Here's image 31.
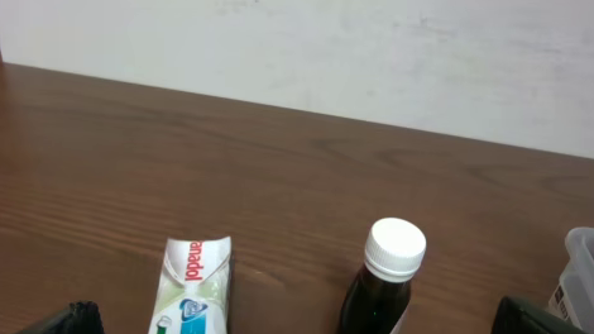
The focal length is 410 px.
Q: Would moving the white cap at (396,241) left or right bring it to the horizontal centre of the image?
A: left
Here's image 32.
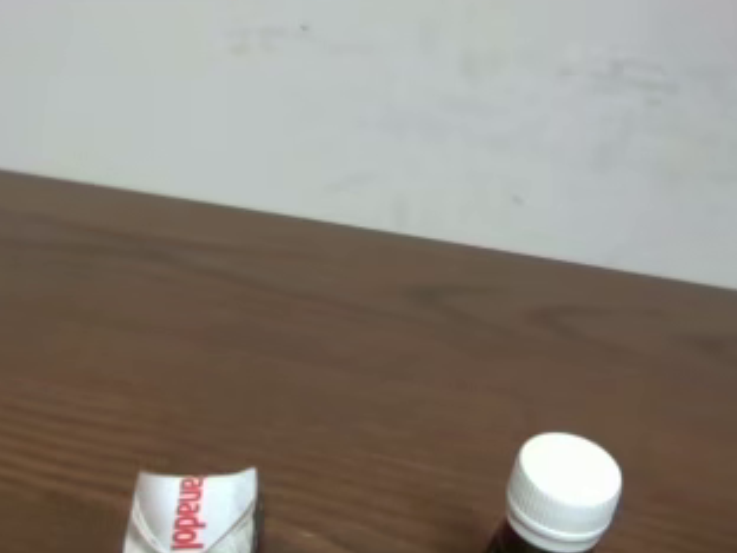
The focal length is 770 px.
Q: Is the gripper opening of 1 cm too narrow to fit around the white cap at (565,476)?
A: yes
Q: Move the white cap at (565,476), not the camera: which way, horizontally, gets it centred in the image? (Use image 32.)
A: left
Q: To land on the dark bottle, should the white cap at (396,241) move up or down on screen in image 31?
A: down
